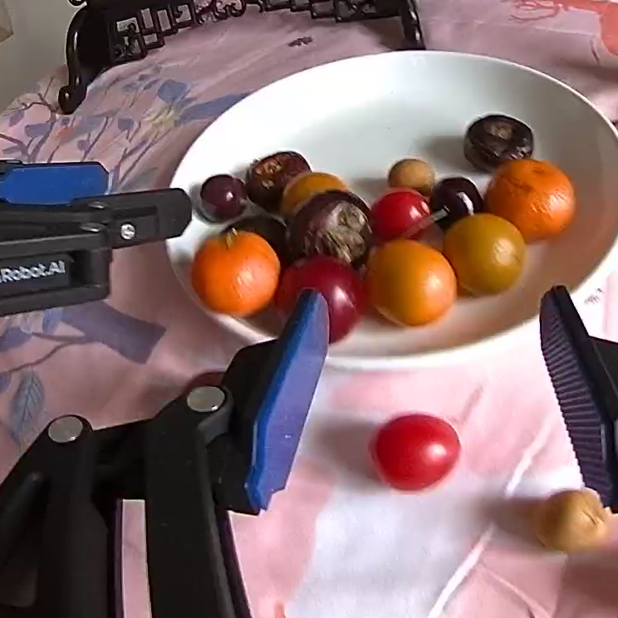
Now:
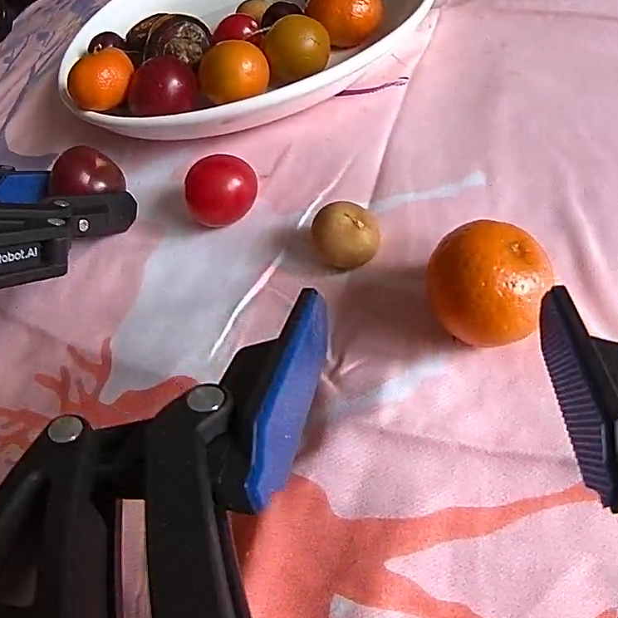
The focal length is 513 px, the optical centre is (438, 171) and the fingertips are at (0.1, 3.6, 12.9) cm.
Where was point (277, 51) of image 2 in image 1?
[466, 261]
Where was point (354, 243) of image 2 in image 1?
[590, 539]
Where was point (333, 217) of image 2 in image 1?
[570, 513]
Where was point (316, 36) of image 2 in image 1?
[512, 247]
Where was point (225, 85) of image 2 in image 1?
[407, 307]
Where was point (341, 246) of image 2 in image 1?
[577, 543]
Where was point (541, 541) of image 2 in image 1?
out of view
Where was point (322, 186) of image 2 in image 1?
[527, 442]
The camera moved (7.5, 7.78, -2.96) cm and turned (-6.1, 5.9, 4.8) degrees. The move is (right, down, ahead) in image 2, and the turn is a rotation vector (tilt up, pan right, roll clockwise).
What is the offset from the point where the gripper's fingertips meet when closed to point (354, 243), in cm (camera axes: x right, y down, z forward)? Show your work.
In image 1: (590, 539)
Lens distortion: too large to triangulate
Estimated depth ~ 18.0 cm
Right of the camera = (x - centre x) * depth / focal length = (354 - 438) * 18.0 / 513 = -2.9 cm
Down from the camera = (y - centre y) * depth / focal length = (243 - 171) * 18.0 / 513 = 2.5 cm
Offset = (right, down, depth) - fingertips = (-2.9, 2.5, 18.0) - (0.1, 3.6, 12.9) = (-3.0, -1.1, 5.1) cm
Between the fingers? no
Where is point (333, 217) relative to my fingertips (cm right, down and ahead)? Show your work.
In image 1: (570, 513)
Lens distortion: too large to triangulate
Estimated depth ~ 18.1 cm
Right of the camera = (x - centre x) * depth / focal length = (333 - 438) * 18.1 / 513 = -3.7 cm
Down from the camera = (y - centre y) * depth / focal length = (217 - 171) * 18.1 / 513 = 1.6 cm
Offset = (right, down, depth) - fingertips = (-3.7, 1.6, 18.1) - (0.1, 3.6, 12.9) = (-3.8, -2.0, 5.2) cm
Between the fingers? no
